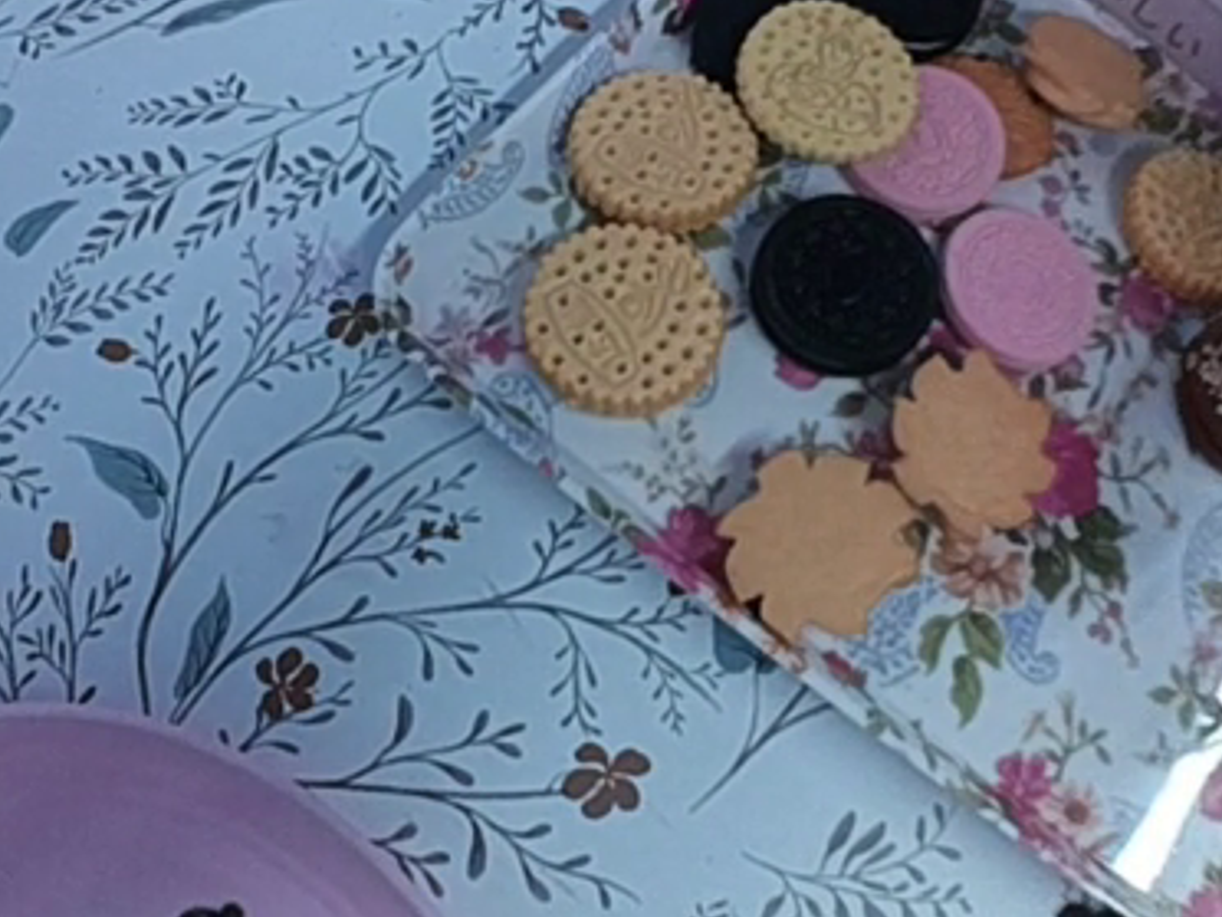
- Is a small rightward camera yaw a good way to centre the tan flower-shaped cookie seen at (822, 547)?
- yes
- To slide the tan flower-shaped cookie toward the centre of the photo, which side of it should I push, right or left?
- right
